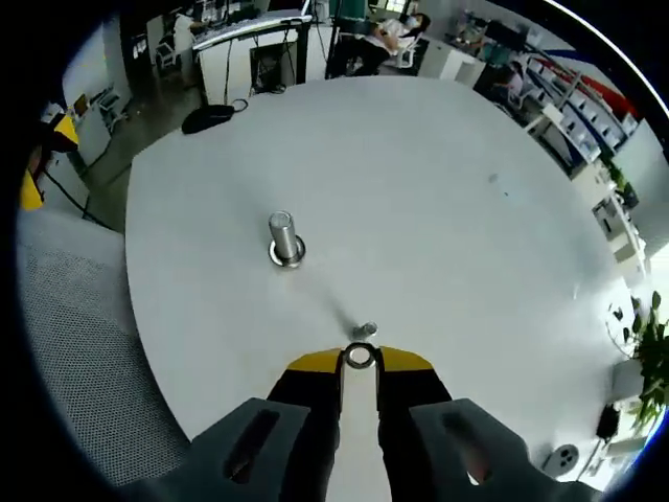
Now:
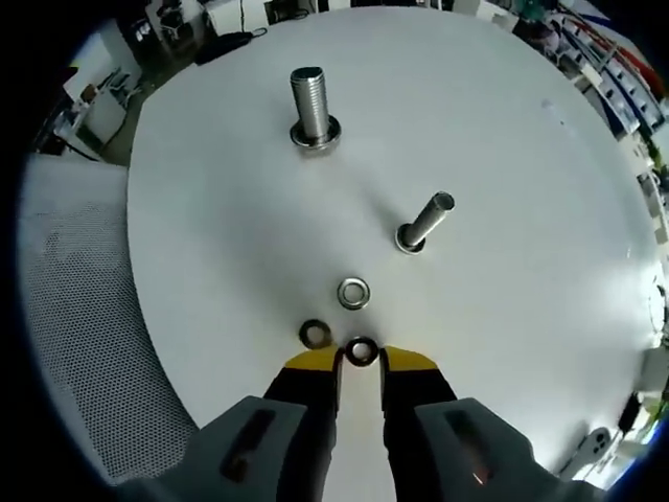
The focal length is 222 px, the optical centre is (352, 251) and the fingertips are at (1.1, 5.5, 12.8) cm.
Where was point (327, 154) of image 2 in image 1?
[297, 268]
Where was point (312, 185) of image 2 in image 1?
[284, 297]
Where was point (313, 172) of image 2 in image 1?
[286, 282]
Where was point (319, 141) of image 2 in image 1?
[290, 261]
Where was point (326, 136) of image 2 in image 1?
[296, 257]
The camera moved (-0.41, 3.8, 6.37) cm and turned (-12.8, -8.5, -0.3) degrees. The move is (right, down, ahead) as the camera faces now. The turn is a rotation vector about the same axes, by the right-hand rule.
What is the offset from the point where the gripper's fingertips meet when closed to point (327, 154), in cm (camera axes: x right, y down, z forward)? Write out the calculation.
Same point in image 1: (297, 268)
Lens distortion: too large to triangulate
Estimated depth ≈ 14.8 cm
Right of the camera ≈ -1.8 cm
Down from the camera ≈ -7.0 cm
From the fingertips = (right, down, depth) - fingertips = (-1.8, -7.0, 14.8) - (1.1, 5.5, 12.8) = (-2.9, -12.5, 2.0) cm
Between the fingers? no
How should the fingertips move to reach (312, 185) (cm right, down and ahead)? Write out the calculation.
Same point in image 1: (284, 297)
Lens distortion: too large to triangulate
Estimated depth ≈ 14.2 cm
Right of the camera ≈ -2.7 cm
Down from the camera ≈ -4.4 cm
From the fingertips = (right, down, depth) - fingertips = (-2.7, -4.4, 14.2) - (1.1, 5.5, 12.8) = (-3.8, -9.9, 1.4) cm
Between the fingers? no
